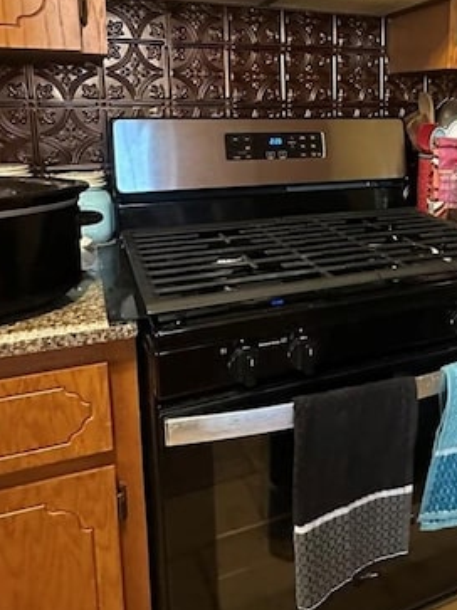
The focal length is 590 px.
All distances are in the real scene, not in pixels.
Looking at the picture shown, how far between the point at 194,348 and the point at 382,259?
0.42 metres

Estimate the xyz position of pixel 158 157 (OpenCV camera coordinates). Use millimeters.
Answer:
(-155, -359, 1416)

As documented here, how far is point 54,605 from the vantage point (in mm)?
1101

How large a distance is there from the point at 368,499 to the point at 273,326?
0.37 meters

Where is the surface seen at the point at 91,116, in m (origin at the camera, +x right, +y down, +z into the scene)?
(-0.32, -0.46, 1.46)

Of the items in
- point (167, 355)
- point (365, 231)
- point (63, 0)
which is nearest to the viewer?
point (167, 355)

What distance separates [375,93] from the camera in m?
1.62

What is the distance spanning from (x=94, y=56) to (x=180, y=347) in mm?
708

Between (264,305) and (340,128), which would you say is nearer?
(264,305)

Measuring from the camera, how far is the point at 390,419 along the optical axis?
1.05 meters

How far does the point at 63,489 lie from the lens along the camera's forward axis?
1044 millimetres

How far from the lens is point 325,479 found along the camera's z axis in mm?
1041

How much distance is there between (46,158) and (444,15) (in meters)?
1.04

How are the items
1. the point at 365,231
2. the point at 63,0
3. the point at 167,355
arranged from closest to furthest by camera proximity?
the point at 167,355, the point at 63,0, the point at 365,231

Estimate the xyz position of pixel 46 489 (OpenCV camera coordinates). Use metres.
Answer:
(-0.26, 0.26, 1.04)

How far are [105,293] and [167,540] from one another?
412 millimetres

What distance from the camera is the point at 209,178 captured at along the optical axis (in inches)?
57.0

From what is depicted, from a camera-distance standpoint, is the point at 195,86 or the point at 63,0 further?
the point at 195,86

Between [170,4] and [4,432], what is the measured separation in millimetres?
1042

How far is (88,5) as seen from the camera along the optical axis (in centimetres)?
113

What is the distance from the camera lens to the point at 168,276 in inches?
43.8

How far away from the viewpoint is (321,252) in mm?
1207

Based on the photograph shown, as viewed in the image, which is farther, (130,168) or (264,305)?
(130,168)
